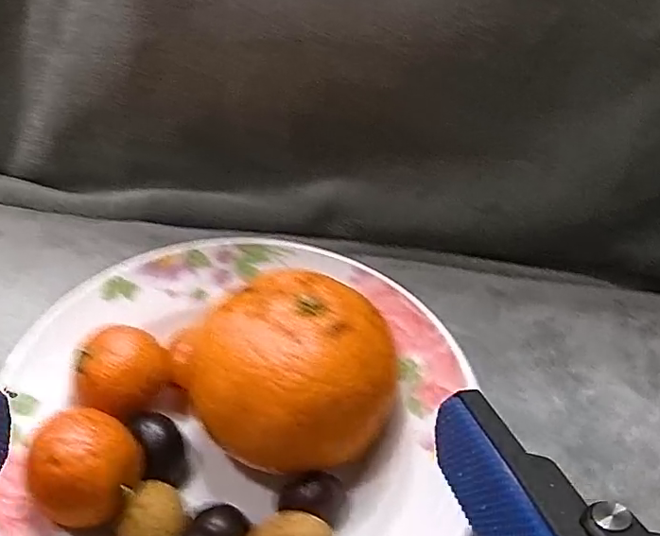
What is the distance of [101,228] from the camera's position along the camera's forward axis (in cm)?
30.2

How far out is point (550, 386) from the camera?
0.782ft

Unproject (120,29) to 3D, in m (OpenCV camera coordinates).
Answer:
(-0.091, -0.107, 0.232)

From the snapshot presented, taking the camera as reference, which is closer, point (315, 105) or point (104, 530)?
point (104, 530)

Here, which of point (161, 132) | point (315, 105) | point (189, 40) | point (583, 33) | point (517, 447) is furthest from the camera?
point (161, 132)

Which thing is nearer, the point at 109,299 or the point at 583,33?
the point at 583,33

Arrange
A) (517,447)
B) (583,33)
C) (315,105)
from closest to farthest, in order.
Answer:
(517,447)
(583,33)
(315,105)

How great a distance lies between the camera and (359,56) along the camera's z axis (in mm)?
233

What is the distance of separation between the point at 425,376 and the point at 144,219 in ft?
0.608

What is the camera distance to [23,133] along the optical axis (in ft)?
0.999

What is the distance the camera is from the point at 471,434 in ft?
0.337

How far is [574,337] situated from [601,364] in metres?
0.019

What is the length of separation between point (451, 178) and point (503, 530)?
0.206 metres

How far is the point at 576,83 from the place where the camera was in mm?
223

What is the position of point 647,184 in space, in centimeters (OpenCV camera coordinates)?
(15.3, -3.6, 24.5)

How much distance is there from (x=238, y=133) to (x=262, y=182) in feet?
0.111

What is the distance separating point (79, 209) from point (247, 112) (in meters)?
0.128

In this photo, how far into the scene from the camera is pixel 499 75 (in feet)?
0.750

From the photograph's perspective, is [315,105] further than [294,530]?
Yes

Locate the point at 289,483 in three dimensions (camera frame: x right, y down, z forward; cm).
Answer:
(-1.2, 7.3, 18.9)

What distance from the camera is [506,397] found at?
9.25 inches

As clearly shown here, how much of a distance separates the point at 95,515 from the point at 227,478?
5.6 centimetres

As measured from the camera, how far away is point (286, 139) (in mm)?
272
